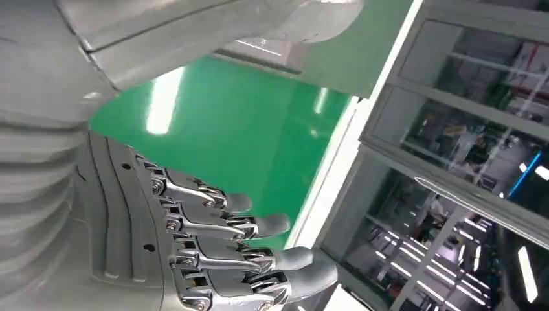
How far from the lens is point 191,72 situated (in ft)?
1.20

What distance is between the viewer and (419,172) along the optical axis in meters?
2.49

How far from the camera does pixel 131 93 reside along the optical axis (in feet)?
1.05

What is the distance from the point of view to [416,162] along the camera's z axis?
8.360 ft

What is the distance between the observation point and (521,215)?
2.17 meters

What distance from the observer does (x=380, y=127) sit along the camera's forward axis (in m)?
2.75

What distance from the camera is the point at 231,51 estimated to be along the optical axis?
0.34m
